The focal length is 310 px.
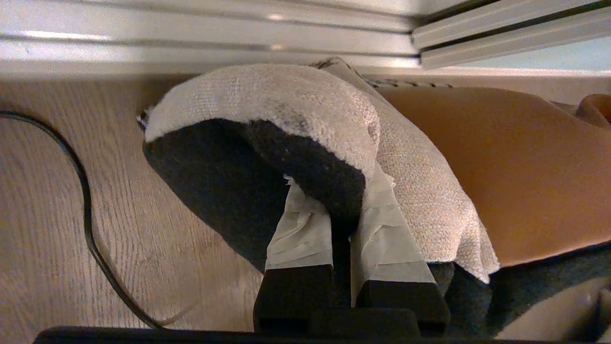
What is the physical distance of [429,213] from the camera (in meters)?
0.13

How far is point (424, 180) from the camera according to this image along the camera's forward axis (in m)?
0.13

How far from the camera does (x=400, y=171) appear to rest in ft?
0.43

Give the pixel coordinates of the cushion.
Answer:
(420,157)

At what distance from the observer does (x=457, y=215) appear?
13.2cm

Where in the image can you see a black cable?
(89, 210)

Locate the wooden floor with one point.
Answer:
(43,191)
